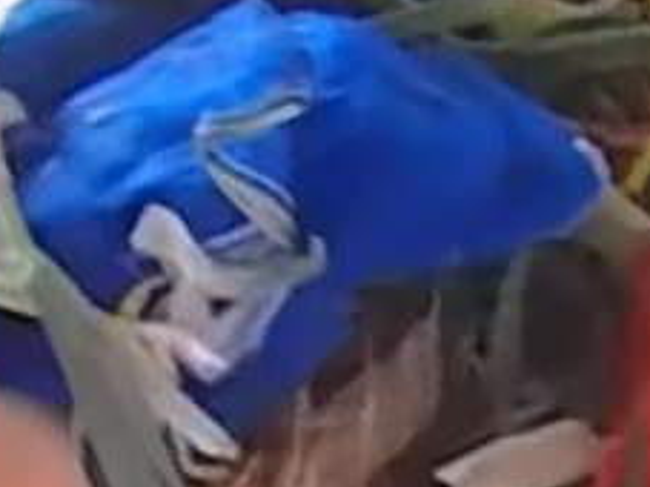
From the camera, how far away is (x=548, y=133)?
1.032m

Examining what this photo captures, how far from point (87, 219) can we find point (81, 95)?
0.099 m

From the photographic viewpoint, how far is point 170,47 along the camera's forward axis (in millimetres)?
1029

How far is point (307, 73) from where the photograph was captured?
96.5 cm

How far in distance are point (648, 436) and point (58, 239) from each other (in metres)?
0.342

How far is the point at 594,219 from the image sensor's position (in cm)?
103.0

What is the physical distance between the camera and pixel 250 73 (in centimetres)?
96.8

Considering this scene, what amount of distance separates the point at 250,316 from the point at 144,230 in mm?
73

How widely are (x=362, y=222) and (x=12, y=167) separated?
0.209 meters

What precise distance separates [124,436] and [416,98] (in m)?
0.281

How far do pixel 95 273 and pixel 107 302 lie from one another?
28mm

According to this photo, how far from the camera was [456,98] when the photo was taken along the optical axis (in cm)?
101.6

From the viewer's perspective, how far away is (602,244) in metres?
1.069

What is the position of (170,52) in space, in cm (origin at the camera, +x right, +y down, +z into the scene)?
(-9.3, -11.6, 102.9)

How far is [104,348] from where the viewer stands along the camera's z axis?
87.8 centimetres

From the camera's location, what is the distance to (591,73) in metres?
1.157

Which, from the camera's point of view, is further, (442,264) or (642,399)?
(442,264)

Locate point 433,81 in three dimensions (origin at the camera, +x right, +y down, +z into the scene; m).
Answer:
(0.066, -0.099, 1.011)

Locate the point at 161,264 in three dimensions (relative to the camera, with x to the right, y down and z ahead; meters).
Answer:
(-0.088, 0.012, 0.925)
